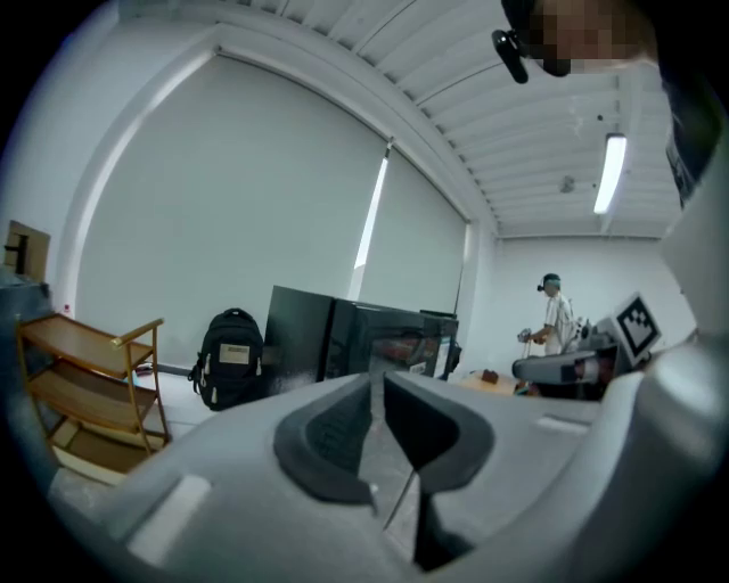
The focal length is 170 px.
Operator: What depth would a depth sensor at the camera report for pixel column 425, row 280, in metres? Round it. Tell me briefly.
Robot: Depth: 1.6 metres.
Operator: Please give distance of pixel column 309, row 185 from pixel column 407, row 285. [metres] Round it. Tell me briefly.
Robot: Somewhere around 1.1 metres.
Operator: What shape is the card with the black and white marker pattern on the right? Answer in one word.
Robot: Square
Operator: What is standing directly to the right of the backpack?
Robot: A large black boxy object is standing directly to the right of the backpack.
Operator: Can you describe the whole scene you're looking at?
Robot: I'm looking through a wide fisheye lens at a bright white room with large pale blinds and a ribbed ceiling with a strip light. There is a wooden three-tier cart on the left, a black backpack beside a big black boxy object, and a person wearing headgear standing in the background on the right. Dark gripper jaws are in the foreground, and part of another person with a blurred face is at the top right.
